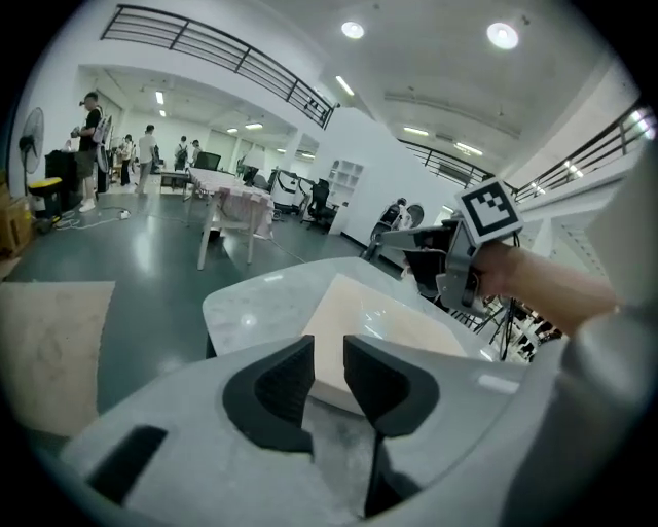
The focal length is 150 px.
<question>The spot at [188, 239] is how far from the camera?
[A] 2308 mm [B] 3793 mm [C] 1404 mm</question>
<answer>C</answer>
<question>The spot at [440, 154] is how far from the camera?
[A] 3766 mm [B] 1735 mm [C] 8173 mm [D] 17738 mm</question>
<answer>A</answer>
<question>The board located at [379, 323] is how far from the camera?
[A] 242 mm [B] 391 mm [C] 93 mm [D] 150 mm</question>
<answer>A</answer>
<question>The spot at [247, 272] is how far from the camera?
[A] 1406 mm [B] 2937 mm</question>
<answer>A</answer>
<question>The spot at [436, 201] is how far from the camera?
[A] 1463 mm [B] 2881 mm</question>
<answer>B</answer>
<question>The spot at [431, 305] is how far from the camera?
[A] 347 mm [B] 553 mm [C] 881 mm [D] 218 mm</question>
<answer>B</answer>
